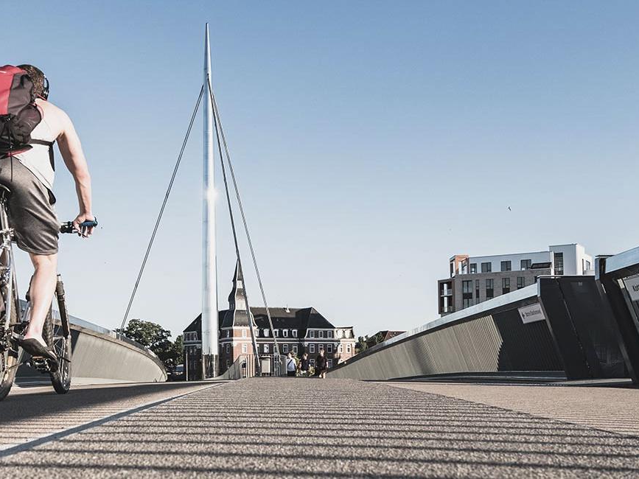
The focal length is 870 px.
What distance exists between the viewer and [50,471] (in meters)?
1.65

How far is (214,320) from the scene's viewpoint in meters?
31.5

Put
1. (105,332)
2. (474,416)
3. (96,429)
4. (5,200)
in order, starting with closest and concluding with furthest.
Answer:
(96,429)
(474,416)
(5,200)
(105,332)

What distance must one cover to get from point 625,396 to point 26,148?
473cm

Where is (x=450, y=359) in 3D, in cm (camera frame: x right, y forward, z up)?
(317, 2126, -292)

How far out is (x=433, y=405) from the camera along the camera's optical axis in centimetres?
430

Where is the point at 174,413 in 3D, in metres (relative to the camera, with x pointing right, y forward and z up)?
(-0.56, 3.31, -0.67)

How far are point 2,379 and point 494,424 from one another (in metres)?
2.96

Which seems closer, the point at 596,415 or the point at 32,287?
the point at 596,415

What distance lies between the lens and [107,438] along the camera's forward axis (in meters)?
2.24

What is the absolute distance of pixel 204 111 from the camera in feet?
119

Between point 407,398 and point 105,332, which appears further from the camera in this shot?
point 105,332

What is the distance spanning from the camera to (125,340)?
68.2ft

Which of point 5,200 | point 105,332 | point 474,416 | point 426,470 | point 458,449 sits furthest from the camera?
point 105,332

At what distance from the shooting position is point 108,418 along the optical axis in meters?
3.02

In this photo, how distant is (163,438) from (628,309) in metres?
8.81

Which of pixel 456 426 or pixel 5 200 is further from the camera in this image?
pixel 5 200

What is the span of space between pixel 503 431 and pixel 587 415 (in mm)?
1415

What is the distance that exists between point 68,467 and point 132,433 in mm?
709

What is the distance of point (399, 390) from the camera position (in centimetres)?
675

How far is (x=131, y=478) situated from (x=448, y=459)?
0.72 meters

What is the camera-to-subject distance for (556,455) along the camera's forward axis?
81.4 inches

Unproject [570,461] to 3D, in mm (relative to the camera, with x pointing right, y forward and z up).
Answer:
(555, 1959, -492)
